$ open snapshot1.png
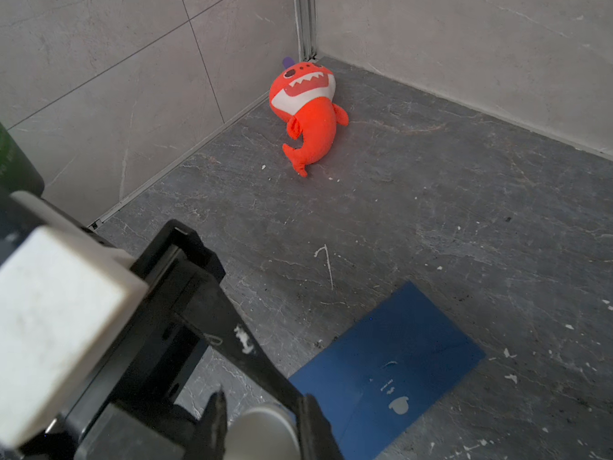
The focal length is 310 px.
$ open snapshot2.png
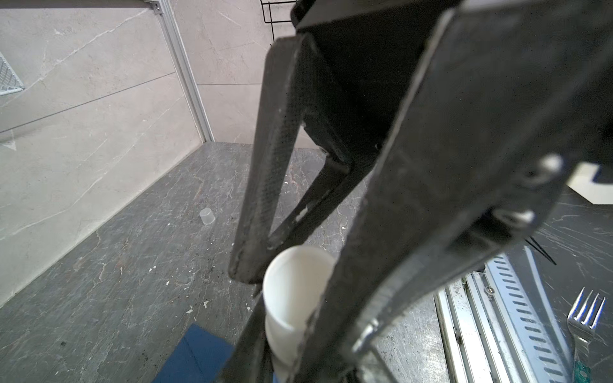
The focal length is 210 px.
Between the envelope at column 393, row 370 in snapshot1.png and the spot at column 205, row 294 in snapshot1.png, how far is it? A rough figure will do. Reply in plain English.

Measured point to point, the spot at column 205, row 294 in snapshot1.png and the envelope at column 393, row 370 in snapshot1.png are 308 mm apart.

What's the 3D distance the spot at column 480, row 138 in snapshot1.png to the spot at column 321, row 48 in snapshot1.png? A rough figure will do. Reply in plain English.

distance from the spot at column 480, row 138 in snapshot1.png to the spot at column 321, row 48 in snapshot1.png is roughly 446 mm

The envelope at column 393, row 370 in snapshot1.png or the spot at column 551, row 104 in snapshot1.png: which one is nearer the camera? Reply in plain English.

Of the envelope at column 393, row 370 in snapshot1.png and the spot at column 551, row 104 in snapshot1.png, nearest the camera position is the envelope at column 393, row 370 in snapshot1.png.

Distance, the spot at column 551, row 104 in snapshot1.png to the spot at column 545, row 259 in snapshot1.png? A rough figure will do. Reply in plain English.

The distance separating the spot at column 551, row 104 in snapshot1.png and the spot at column 545, row 259 in snapshot1.png is roughly 257 mm.

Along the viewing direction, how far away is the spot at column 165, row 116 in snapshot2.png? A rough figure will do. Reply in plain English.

The estimated depth of the spot at column 165, row 116 in snapshot2.png from the camera is 678 mm.

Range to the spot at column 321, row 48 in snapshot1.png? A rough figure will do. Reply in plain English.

The distance between the lens and the spot at column 321, row 48 in snapshot1.png is 790 mm.

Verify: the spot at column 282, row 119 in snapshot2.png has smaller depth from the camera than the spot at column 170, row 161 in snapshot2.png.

Yes.

